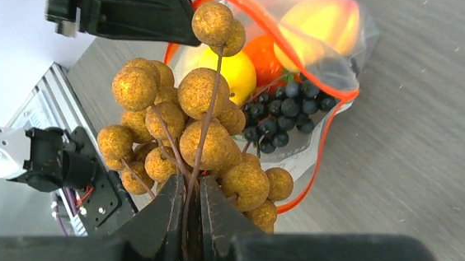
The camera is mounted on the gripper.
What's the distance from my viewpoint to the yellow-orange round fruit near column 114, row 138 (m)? Close to 0.172 m.
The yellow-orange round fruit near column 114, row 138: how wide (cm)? Best guess: 1.8 cm.
